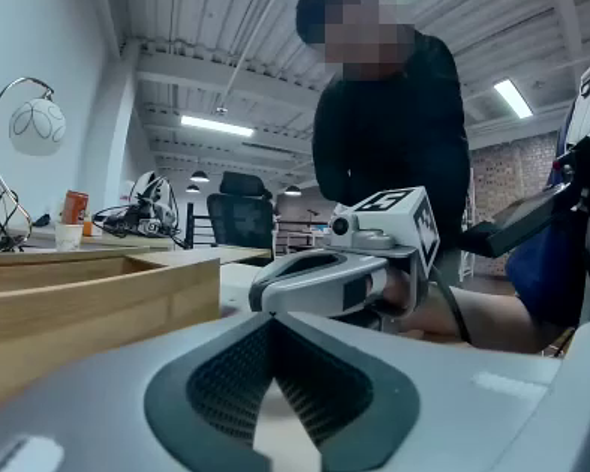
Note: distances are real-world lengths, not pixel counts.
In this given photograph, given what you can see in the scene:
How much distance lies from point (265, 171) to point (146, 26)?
3.624 metres

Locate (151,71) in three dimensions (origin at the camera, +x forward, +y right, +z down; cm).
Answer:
(218.5, -189.4, -220.2)

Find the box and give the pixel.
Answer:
(68, 294)

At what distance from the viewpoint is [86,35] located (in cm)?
105.9

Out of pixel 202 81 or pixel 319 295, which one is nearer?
pixel 319 295

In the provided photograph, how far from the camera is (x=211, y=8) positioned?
5.406 ft

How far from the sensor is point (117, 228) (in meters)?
1.016

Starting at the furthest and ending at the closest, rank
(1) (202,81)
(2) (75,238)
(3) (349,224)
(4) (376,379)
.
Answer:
(1) (202,81)
(2) (75,238)
(3) (349,224)
(4) (376,379)

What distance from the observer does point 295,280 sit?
0.484ft

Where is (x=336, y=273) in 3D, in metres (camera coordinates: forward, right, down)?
(0.154, 0.028, 0.025)

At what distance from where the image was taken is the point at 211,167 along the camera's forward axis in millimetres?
4679

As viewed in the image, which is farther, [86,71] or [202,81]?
[202,81]

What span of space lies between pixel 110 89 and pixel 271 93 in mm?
2255

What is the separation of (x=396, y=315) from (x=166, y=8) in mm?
3282

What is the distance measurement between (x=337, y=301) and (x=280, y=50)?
3.407 m

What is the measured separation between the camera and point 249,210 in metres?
1.481

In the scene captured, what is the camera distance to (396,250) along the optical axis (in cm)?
18.5

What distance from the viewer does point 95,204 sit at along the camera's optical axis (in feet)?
5.543
